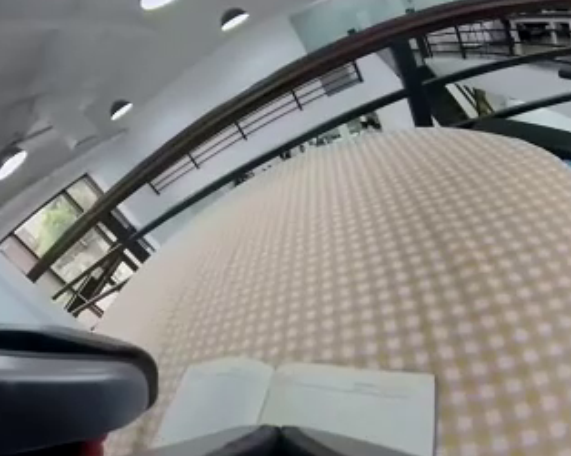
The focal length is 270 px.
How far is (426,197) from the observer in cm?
37.1

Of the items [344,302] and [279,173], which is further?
[279,173]

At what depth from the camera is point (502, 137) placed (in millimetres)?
414

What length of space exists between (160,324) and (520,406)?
19.52 inches

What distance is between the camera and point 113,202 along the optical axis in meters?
1.135

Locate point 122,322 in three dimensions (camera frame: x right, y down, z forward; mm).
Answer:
(-360, 194, 522)

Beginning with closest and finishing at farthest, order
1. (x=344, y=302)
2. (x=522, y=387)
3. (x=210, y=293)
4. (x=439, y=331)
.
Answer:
(x=522, y=387) → (x=439, y=331) → (x=344, y=302) → (x=210, y=293)

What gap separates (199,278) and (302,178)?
324mm

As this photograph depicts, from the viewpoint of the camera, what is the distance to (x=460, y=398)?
154 mm

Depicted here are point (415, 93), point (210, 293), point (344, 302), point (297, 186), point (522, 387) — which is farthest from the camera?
point (415, 93)

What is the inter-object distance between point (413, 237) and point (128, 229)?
1.340 m

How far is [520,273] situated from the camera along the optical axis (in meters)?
0.210

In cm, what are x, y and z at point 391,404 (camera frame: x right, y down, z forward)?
(8.4, 13.2, 17.5)

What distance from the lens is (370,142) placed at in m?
0.643

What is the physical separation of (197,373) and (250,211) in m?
0.410

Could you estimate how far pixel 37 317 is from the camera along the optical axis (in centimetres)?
123.6

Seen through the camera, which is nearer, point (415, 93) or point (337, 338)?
point (337, 338)

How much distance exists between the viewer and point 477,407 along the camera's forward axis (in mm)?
143

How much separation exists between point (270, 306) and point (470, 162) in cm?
37.5

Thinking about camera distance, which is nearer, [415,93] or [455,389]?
[455,389]

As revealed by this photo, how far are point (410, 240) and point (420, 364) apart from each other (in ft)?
0.529

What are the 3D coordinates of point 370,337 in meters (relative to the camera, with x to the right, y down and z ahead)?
(0.080, 0.099, 0.235)

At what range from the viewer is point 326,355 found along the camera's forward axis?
0.790 feet
